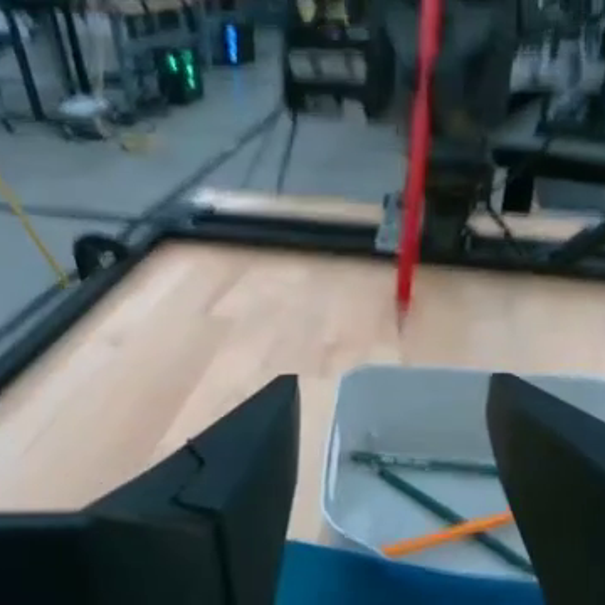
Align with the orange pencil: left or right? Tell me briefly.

Looks like right.

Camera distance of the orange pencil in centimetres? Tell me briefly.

I'd estimate 35.7 centimetres.

